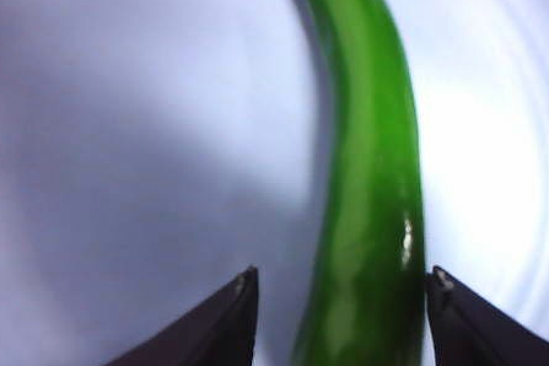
1. How far in front of the tool tip does the long glossy green pepper near (367,221) sit along the gripper's pointing direction, ignoring sideways offset (cm)? Just the number. If something is missing from the image, reply null.
3.3
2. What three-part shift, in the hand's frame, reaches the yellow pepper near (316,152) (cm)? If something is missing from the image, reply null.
null
